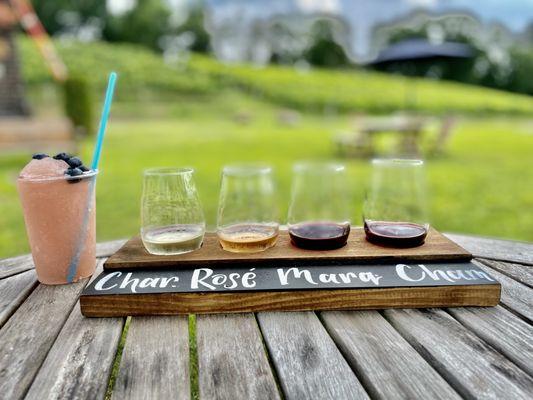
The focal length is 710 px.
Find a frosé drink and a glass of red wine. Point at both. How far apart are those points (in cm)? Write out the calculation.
Frosé drink: pixel (59, 217), depth ~ 69.8 cm
Glass of red wine: pixel (396, 203), depth ~ 73.3 cm
Gap across the image ~ 34.0 cm
Depth gap = 73.3 - 69.8 = 3.5 cm
Straight-line distance = sqrt(gap across the image**2 + depth gap**2) = sqrt(34.0**2 + 3.5**2) = 34.2 cm
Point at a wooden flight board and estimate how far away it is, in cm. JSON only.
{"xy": [287, 279], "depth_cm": 66.9}
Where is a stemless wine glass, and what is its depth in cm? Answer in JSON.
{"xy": [171, 212], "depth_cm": 70.6}
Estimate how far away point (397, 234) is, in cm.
72.9
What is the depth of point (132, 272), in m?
0.694
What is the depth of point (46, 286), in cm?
72.2
